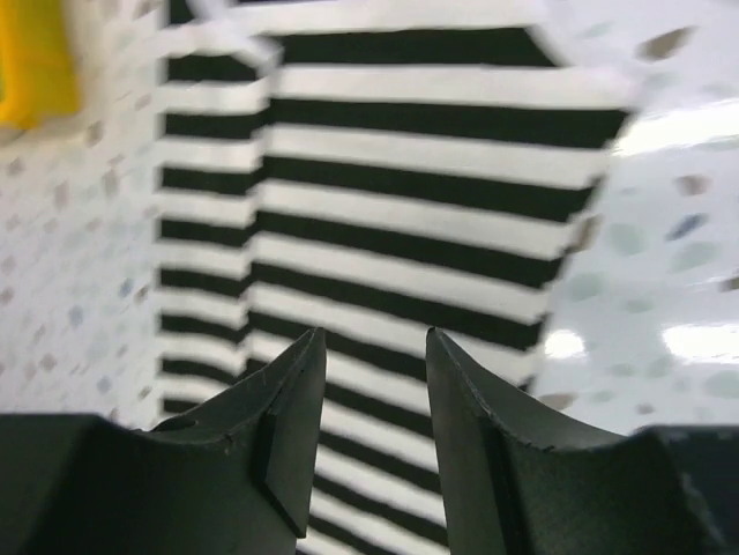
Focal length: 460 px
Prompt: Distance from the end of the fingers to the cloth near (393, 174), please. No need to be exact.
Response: Around 14cm, I'd say.

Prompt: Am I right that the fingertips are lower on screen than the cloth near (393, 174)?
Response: Yes.

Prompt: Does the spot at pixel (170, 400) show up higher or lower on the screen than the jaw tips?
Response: In the picture, the spot at pixel (170, 400) appears lower than the jaw tips.

